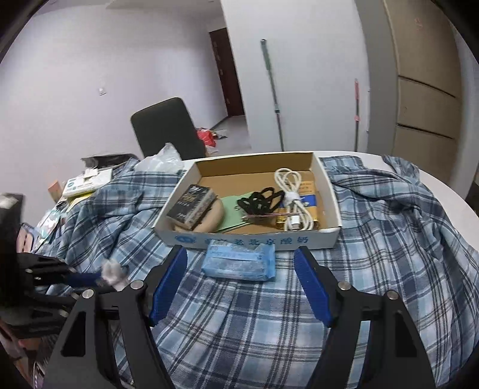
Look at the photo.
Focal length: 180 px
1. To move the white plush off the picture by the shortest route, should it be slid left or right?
left
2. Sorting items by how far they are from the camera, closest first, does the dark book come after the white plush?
yes
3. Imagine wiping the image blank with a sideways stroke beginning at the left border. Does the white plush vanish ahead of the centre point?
yes
